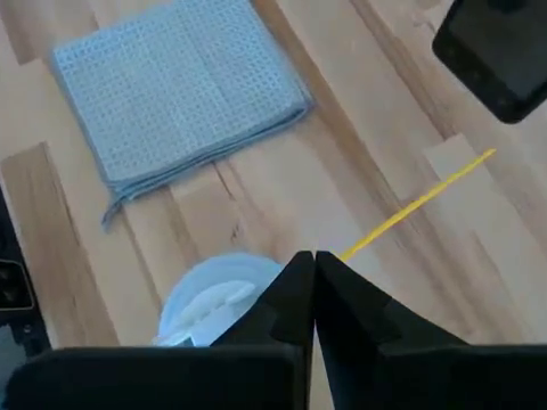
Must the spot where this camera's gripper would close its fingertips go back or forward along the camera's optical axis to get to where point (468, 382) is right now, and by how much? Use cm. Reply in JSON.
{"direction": "back", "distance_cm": 7.2}

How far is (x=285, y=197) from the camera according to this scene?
0.33 m

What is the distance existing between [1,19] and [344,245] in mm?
406

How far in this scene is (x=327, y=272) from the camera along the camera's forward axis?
89 mm

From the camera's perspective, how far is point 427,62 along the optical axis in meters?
0.35

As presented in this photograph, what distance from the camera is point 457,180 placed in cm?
32.2

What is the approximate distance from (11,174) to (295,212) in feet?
0.85

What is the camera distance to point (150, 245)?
12.61 inches

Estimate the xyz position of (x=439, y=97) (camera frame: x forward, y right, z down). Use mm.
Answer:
(341, 153, -99)

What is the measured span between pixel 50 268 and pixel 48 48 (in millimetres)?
217

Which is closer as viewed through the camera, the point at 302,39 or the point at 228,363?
the point at 228,363

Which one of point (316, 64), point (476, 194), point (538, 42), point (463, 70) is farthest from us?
point (316, 64)

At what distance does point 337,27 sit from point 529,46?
0.22m

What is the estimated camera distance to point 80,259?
320 mm

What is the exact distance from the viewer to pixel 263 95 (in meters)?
0.35

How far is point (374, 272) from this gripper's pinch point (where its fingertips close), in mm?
213

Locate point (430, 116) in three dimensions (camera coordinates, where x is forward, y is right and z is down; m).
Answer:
(0.337, 0.143, -0.080)

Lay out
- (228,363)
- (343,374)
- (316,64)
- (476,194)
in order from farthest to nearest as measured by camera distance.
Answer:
(316,64) → (476,194) → (343,374) → (228,363)

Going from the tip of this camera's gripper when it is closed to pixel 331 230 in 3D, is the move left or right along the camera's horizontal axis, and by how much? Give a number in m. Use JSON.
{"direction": "right", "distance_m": 0.036}

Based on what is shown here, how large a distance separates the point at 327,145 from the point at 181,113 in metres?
0.14

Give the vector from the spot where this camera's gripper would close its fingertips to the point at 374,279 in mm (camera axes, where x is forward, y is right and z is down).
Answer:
(196, 71, 42)

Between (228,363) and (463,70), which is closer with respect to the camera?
(228,363)

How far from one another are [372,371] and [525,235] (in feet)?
1.04

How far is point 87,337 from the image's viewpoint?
30.4 cm

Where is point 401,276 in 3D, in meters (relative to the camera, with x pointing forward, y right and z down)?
(0.305, 0.105, 0.059)

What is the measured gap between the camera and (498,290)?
0.981 feet

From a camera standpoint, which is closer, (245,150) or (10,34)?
(245,150)
